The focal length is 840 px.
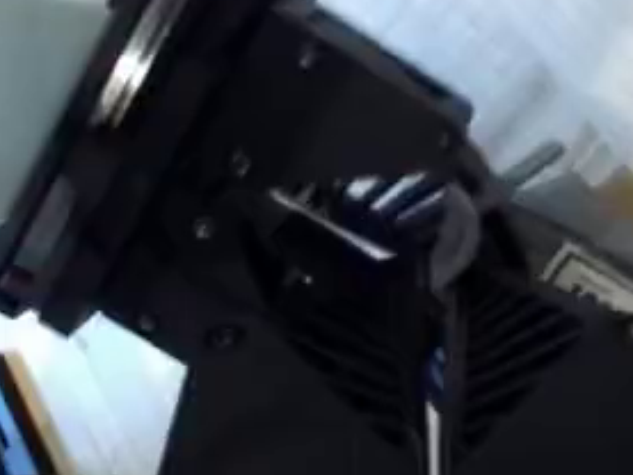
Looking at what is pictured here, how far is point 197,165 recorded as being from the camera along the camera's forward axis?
0.189m

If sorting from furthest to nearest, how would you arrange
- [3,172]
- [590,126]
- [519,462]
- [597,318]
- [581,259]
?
[590,126] > [581,259] > [3,172] > [597,318] > [519,462]

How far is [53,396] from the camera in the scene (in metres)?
0.460

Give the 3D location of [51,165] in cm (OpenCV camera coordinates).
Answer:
(-5.6, -1.6, 18.8)

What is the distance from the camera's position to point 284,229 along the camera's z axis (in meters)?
0.190

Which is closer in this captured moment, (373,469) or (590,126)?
(373,469)

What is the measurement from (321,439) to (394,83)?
3.35 inches

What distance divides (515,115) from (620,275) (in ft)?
0.269

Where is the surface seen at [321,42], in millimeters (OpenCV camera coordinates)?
(1, -42, 179)

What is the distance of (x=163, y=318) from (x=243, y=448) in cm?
7.6

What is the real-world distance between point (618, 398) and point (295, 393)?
0.052 metres

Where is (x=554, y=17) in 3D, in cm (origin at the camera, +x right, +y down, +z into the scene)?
(7.9, -7.4, 26.9)

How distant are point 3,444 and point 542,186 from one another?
0.345 meters

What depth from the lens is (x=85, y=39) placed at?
0.176m

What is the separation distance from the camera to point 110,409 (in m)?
0.429

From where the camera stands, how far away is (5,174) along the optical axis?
0.602 ft

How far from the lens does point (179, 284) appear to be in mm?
198

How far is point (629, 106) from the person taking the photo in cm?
25.4

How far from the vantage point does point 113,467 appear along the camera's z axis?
1.413 feet

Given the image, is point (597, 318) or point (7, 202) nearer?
point (597, 318)

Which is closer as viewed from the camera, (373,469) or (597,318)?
(373,469)

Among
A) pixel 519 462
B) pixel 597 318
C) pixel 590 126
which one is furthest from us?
pixel 590 126

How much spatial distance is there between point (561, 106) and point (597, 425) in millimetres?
169
